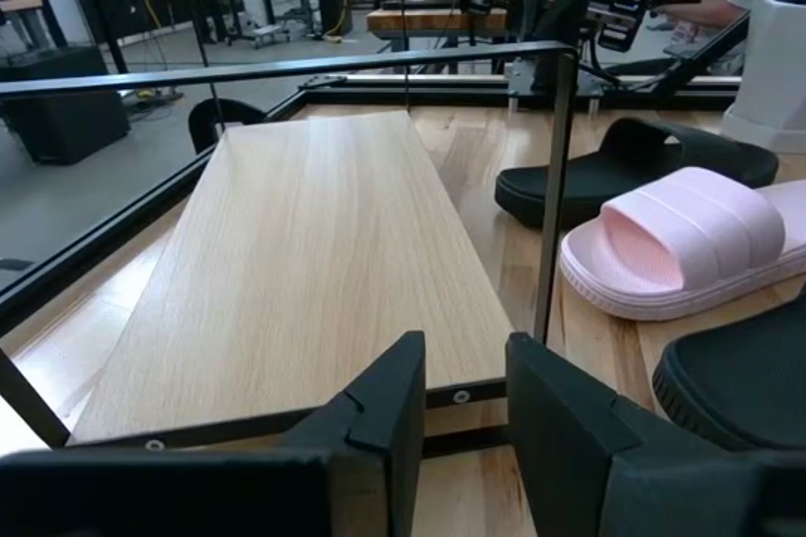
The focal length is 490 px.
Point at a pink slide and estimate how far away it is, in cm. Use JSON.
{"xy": [696, 239], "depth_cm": 28.8}
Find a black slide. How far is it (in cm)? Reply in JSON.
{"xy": [636, 157], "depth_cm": 43.3}
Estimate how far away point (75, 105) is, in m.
2.95
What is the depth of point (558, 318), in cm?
31.2
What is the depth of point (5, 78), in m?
2.64
